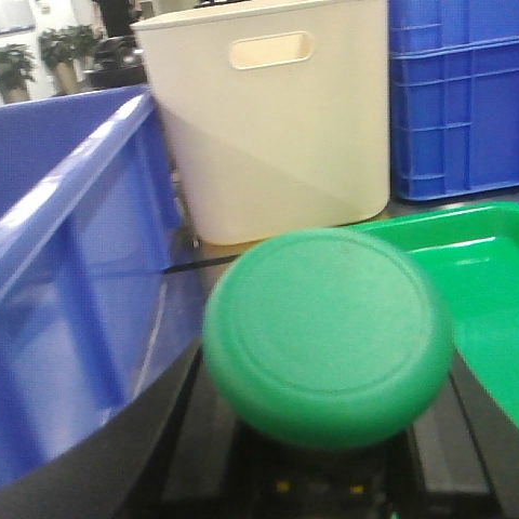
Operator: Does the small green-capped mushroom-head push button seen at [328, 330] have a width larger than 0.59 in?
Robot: yes
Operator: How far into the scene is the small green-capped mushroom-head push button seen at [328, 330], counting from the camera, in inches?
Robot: 3.0 in
